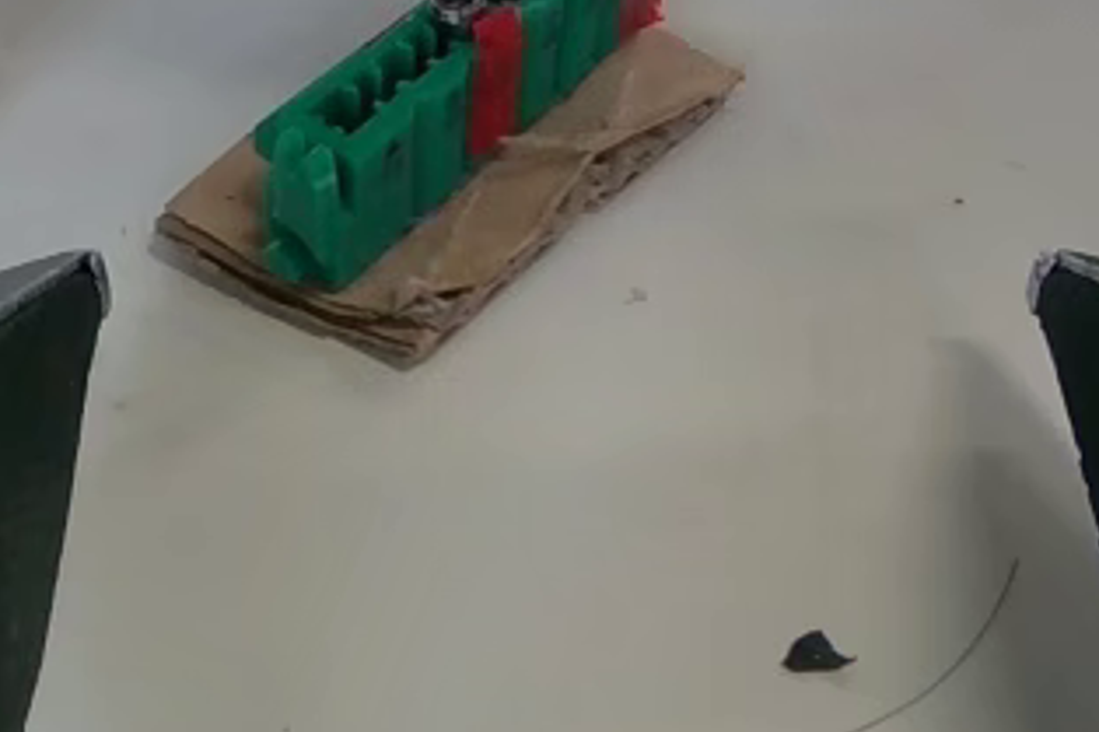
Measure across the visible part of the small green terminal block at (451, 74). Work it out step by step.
Actual span ≈ 1.4 cm
Edges: (404, 19), (504, 136)
Span in pixels = √((504 - 404)² + (136 - 19)²) = 154 px
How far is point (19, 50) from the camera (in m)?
0.14
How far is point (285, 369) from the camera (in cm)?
11.2
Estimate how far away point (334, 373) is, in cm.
11.2
